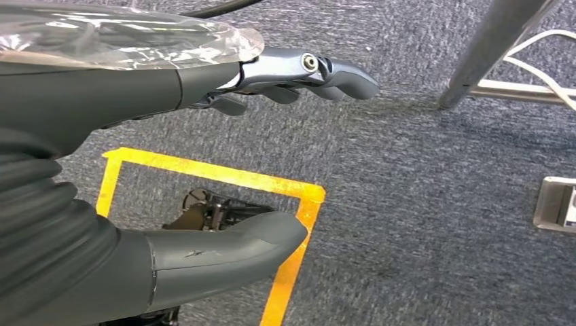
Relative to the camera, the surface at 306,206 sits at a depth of 27.9 inches.
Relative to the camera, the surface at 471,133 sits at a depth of 25.7 inches.
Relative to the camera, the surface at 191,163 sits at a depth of 29.9 inches.
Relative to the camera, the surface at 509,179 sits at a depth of 25.1 inches.
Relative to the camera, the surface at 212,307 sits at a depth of 30.0 inches.
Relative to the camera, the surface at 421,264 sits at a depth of 26.5 inches.
